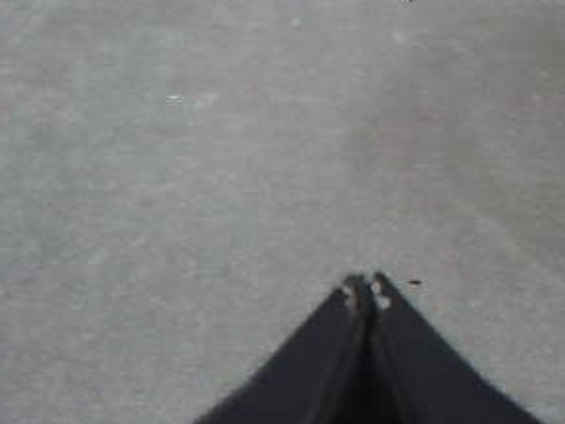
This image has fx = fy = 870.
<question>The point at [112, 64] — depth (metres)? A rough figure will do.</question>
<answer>Approximately 0.44 metres.</answer>
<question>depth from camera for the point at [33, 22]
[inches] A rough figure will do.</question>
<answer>Approximately 19 inches.</answer>
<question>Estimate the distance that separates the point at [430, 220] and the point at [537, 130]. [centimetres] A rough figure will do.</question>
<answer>Approximately 8 centimetres.</answer>
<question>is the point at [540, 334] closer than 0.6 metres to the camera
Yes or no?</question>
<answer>Yes.</answer>
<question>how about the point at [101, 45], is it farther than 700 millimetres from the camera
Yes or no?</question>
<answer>No.</answer>
